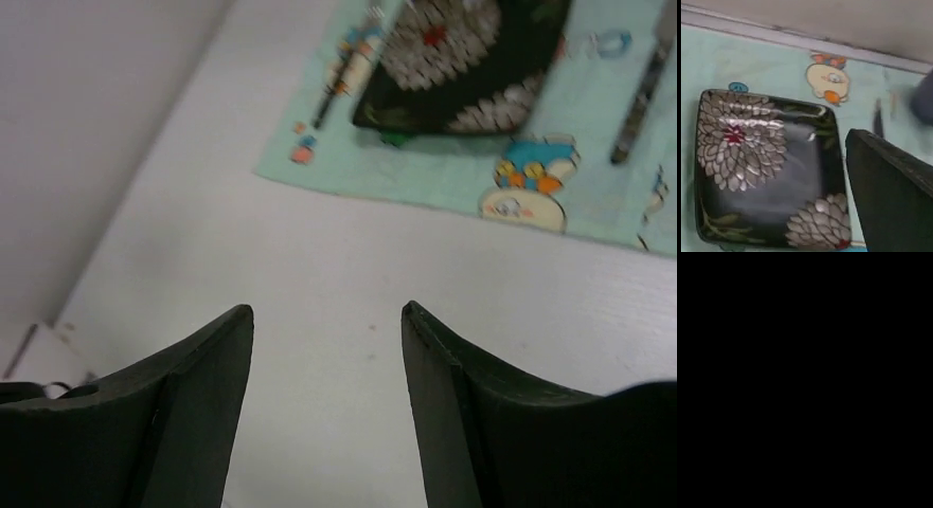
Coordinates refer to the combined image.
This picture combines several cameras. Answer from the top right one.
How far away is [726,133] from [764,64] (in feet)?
0.435

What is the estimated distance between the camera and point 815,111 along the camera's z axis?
61.2 centimetres

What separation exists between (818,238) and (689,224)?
0.492ft

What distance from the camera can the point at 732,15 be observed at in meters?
0.651

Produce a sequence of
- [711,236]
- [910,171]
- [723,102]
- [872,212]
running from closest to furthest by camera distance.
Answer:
[910,171]
[872,212]
[711,236]
[723,102]

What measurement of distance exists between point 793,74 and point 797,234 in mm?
226

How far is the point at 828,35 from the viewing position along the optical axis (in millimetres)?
719

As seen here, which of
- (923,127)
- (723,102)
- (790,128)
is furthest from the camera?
(923,127)

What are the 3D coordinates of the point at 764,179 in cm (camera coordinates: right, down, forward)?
(-5.3, 6.5, 56.1)

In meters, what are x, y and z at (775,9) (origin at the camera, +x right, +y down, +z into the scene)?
(-0.047, -0.171, 0.658)

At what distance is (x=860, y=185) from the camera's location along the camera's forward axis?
144mm

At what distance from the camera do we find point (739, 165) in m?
0.550

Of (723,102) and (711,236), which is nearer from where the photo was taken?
(711,236)

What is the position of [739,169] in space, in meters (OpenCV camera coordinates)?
(-0.082, 0.052, 0.549)

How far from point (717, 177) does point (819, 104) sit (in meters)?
0.174

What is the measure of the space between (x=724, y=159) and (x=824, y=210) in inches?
5.39

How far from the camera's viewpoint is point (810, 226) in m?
0.554

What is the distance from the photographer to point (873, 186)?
0.131m

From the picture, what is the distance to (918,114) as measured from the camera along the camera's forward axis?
0.711 metres

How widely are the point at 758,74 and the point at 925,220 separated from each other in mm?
540

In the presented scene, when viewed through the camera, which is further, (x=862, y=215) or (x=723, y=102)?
(x=723, y=102)

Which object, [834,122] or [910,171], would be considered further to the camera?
[834,122]

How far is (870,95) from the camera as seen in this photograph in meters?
0.692
